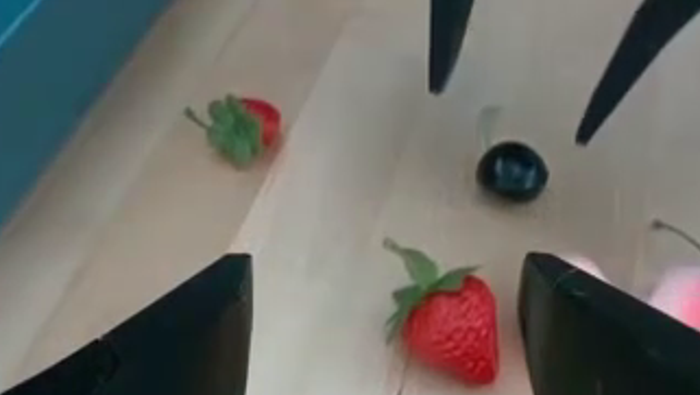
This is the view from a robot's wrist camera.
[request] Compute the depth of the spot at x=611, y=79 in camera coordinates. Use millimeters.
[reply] 231mm.
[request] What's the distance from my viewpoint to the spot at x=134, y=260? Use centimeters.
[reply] 25.8cm.
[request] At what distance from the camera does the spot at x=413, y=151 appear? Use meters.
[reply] 0.287m.
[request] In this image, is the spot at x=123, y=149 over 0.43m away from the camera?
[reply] No.
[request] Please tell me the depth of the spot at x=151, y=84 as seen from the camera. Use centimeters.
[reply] 30.8cm.
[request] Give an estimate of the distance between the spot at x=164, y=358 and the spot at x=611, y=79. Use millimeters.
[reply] 198mm.
